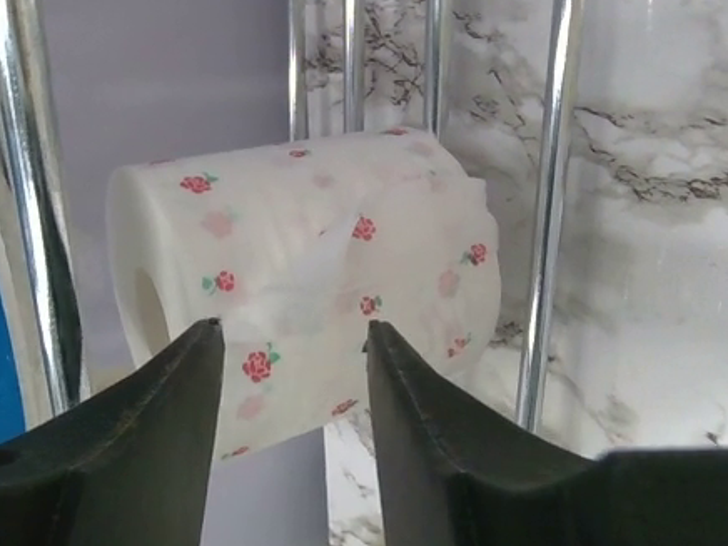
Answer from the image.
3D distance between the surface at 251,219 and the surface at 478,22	0.137 metres.
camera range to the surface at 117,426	0.084 metres.
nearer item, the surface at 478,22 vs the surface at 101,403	The surface at 101,403.
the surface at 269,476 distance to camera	0.471 metres.
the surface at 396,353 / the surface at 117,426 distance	0.052 metres.
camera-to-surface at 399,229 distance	0.224 metres.
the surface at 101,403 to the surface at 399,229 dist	0.144 metres.
